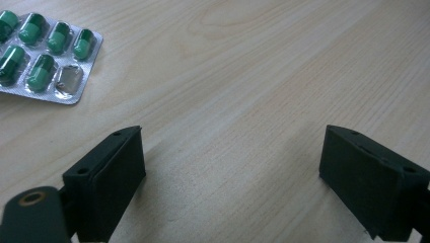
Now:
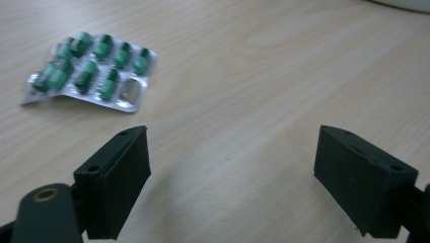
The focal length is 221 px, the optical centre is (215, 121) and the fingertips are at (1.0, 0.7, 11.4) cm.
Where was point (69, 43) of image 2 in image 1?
out of view
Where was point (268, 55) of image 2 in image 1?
[227, 33]
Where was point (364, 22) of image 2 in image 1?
out of view
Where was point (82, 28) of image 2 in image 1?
[9, 8]
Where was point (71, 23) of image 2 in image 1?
out of view
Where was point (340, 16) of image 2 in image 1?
out of view
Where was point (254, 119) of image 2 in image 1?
[210, 105]
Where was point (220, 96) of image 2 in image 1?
[174, 81]
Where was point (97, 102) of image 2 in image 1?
[29, 95]
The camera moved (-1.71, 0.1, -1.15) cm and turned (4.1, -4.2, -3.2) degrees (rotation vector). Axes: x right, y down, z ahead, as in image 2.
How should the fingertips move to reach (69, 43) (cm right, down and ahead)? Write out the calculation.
Match in image 1: out of view, so can't triangulate
Depth by eye ≈ 15.2 cm
Right of the camera = (x - centre x) · depth / focal length = (69 - 215) · 15.2 / 221 = -10.0 cm
Down from the camera = (y - centre y) · depth / focal length = (43 - 121) · 15.2 / 221 = -5.4 cm
From the fingertips = (right, down, depth) - fingertips = (-10.0, -5.4, 15.2) - (1.0, 0.7, 11.4) = (-11.0, -6.1, 3.8) cm
Would the fingertips close on that exact spot? no
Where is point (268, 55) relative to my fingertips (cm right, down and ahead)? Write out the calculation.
Match in image 1: (227, 33)
Lens distortion: small
Corrected for the turn = (227, 33) rotated by (-4.1, 4.2, 3.2) degrees = (247, 52)
Parallax in x = 247 - 268 = -21 px
Pixels from centre = 247 - 215 = 32 px
Depth = (focal length · move right - pixels from centre · move ahead) / parallax = (221 · (-1.71) - 32 · (-1.15)) / (-21) = (-377.91 - (-36.8)) / (-21) = -341.11 / (-21) = 16.2 cm
Right of the camera = (x - centre x) · depth / focal length = (268 - 215) · 16.2 / 221 = 3.9 cm
Down from the camera = (y - centre y) · depth / focal length = (55 - 121) · 16.2 / 221 = -4.8 cm
From the fingertips = (right, down, depth) - fingertips = (3.9, -4.8, 16.2) - (1.0, 0.7, 11.4) = (2.9, -5.5, 4.8) cm
Would the fingertips close on that exact spot? no
